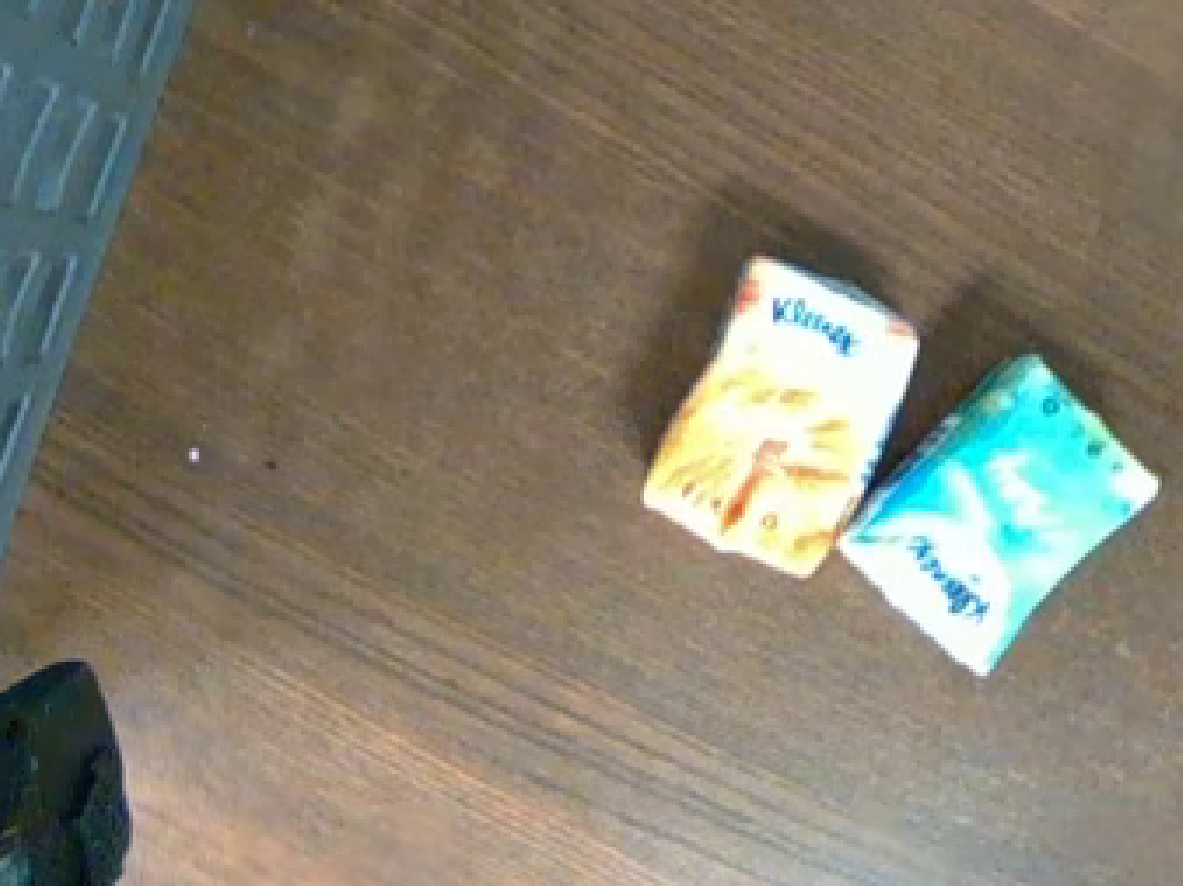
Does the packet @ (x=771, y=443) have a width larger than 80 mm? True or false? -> false
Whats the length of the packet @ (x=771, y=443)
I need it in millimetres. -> I'd say 78 mm.
